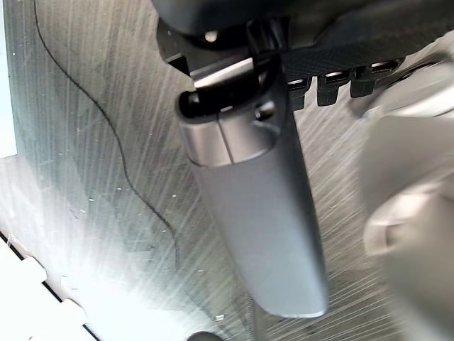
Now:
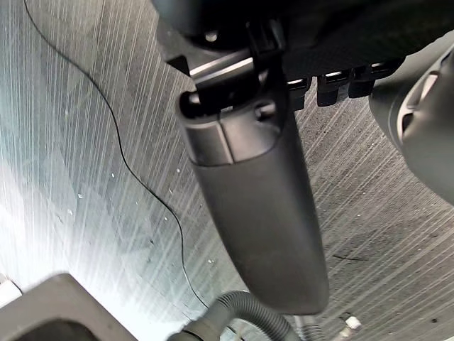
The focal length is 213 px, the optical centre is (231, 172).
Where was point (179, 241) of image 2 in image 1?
[174, 250]
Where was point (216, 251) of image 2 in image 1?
[205, 263]
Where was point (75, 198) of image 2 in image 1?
[87, 200]
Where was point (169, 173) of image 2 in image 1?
[166, 196]
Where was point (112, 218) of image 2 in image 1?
[119, 222]
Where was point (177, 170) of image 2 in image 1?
[173, 195]
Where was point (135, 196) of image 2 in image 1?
[138, 209]
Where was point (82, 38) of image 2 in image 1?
[91, 70]
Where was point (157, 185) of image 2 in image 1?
[157, 204]
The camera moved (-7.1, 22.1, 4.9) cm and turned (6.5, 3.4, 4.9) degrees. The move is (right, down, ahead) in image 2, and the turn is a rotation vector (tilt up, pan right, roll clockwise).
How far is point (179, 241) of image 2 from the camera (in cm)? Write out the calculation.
Match in image 1: (174, 250)
Lens distortion: small
Corrected for the turn = (174, 250) rotated by (-6.5, -3.4, -4.9) degrees = (165, 286)
Disparity in y = 286 − 241 = 45 px
Pixels from centre = 286 − 172 = 114 px
Depth = (focal length × move down − pixels from centre × move ahead) ÷ disparity = (213 × 22.1 − 114 × 4.9) ÷ 45 = (4707.3 − 558.6) ÷ 45 = 4148.7 ÷ 45 = 92.2 cm
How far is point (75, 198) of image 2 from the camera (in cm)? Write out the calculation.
Match in image 1: (87, 200)
Lens distortion: small
Corrected for the turn = (87, 200) rotated by (-6.5, -3.4, -4.9) degrees = (68, 241)
Disparity in y = 241 − 198 = 43 px
Pixels from centre = 241 − 172 = 69 px
Depth = (focal length × move down − pixels from centre × move ahead) ÷ disparity = (213 × 22.1 − 69 × 4.9) ÷ 43 = (4707.3 − 338.1) ÷ 43 = 4369.2 ÷ 43 = 101.6 cm
